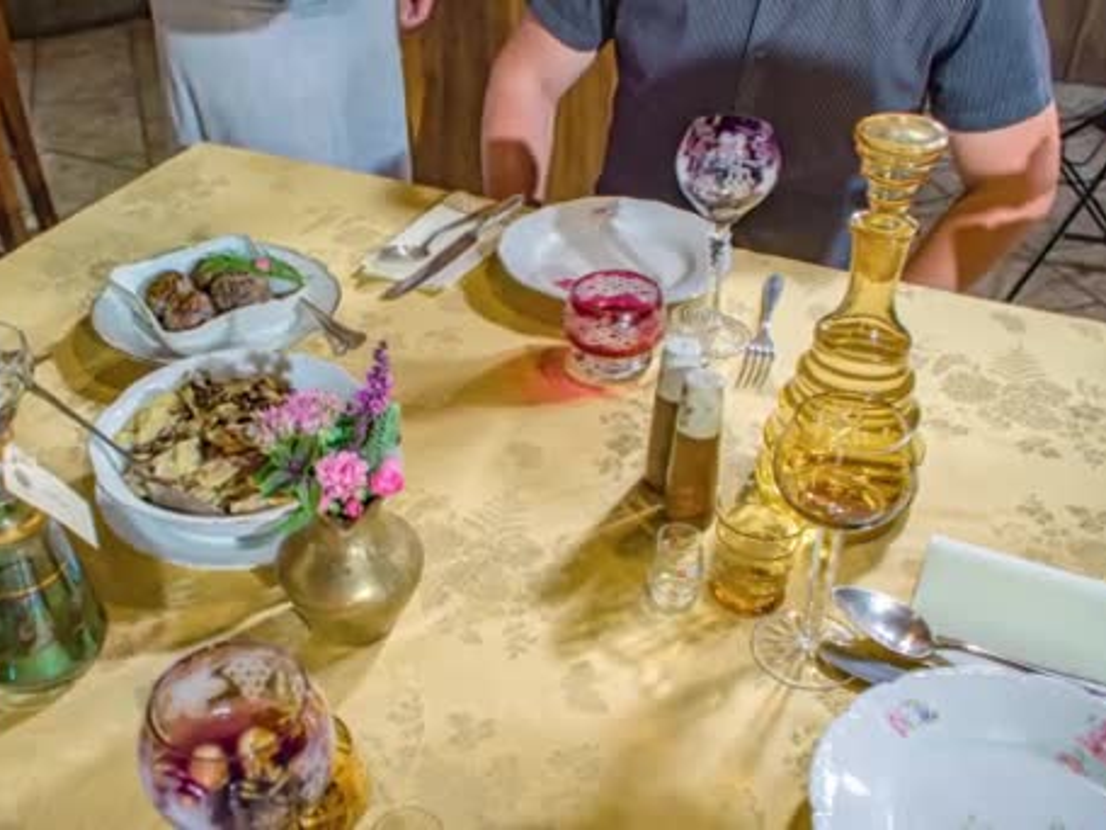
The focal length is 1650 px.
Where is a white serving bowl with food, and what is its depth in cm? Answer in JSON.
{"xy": [202, 442], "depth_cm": 112.6}
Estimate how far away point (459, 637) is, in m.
1.04
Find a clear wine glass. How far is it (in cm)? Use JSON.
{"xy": [837, 501], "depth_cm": 99.9}
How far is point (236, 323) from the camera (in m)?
1.27
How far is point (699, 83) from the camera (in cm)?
159.3
